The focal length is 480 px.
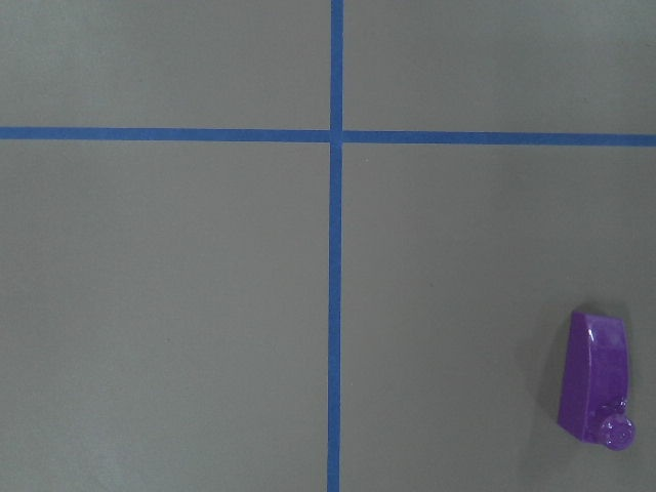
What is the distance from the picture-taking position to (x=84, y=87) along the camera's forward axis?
0.384m

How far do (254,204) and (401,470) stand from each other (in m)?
0.248

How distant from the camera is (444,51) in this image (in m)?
0.391

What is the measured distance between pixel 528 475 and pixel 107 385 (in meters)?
0.351

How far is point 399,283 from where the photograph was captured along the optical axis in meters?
0.389

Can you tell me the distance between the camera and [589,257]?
39.3 cm

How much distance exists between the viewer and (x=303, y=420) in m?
0.387

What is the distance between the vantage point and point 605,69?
0.393 meters

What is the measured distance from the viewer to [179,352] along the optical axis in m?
0.385

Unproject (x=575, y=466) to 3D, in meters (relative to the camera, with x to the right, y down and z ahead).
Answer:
(0.204, 0.180, 0.393)

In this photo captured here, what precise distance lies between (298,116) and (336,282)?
13.9 centimetres

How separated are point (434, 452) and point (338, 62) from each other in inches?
12.92

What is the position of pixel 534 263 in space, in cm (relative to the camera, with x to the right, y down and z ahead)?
(16.9, 1.2, 39.2)

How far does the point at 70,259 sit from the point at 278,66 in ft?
0.753

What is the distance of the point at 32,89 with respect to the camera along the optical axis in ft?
1.258

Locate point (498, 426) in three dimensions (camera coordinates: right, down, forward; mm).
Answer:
(140, 146, 391)

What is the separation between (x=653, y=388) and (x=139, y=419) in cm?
42.3

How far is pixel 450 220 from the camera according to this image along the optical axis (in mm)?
390
